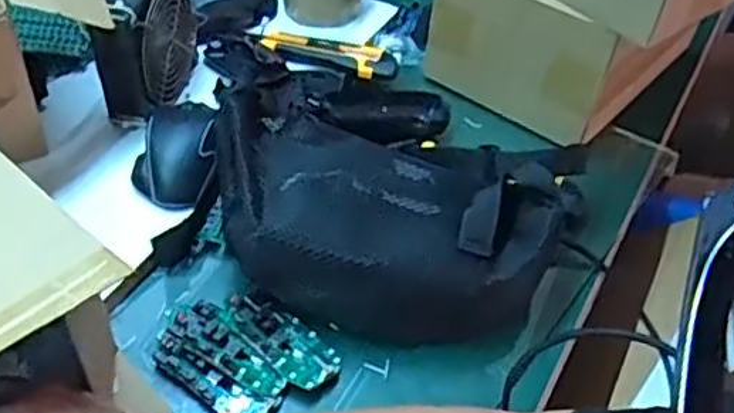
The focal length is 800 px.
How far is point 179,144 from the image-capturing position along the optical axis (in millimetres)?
632

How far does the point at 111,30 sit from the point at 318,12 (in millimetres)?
279

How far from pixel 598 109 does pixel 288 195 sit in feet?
0.95

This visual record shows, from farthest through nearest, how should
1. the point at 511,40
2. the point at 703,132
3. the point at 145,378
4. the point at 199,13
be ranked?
the point at 703,132 > the point at 199,13 > the point at 511,40 > the point at 145,378

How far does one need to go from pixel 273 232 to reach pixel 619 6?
45.4cm

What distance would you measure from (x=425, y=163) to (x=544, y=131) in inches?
5.87

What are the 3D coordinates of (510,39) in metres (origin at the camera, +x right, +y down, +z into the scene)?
(0.118, -0.140, 0.683)

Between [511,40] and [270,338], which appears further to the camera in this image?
[511,40]

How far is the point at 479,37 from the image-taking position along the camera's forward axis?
0.70 m

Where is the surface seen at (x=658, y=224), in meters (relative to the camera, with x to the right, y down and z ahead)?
(0.263, 0.017, 0.758)

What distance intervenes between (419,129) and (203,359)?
28.6 cm

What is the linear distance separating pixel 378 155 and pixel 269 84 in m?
0.16

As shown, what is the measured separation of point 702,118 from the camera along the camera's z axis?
1252 mm

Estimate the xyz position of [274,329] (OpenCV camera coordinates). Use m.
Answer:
(-0.065, 0.086, 0.555)

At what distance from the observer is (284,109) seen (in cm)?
71.7

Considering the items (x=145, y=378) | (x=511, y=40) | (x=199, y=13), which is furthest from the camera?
(x=199, y=13)

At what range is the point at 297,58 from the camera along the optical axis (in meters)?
0.77

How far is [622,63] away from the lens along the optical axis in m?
0.65

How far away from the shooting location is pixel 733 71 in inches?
46.06

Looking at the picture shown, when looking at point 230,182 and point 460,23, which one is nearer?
point 230,182

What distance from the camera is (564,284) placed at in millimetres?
625

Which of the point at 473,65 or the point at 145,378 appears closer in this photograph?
the point at 145,378

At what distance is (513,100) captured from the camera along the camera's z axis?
2.361 feet
